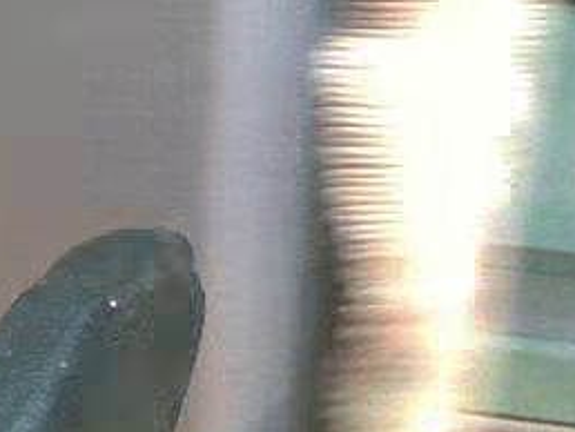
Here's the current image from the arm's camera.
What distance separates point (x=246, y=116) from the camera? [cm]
15.1

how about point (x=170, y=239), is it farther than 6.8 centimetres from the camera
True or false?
true

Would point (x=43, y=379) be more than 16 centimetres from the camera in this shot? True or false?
false

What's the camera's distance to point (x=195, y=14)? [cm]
14.5

